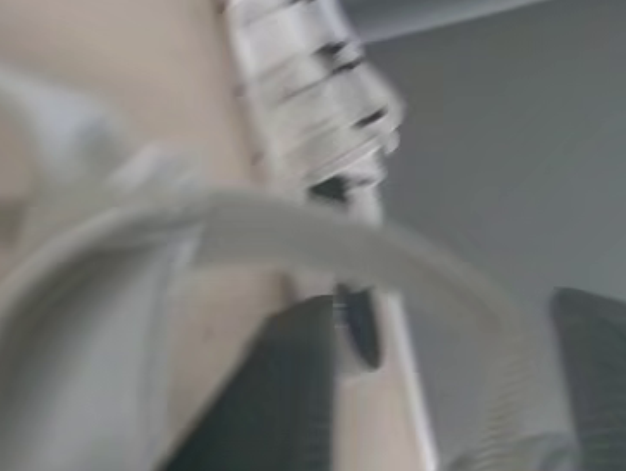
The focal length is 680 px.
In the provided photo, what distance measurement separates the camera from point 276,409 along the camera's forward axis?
0.068 metres

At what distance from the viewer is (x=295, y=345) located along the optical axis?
0.077 m

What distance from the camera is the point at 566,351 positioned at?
7.9 cm

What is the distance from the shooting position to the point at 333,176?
0.374m

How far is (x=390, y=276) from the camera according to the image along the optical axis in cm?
11.3

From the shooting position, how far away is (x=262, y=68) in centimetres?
34.8

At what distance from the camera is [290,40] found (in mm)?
342

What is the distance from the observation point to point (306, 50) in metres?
0.342
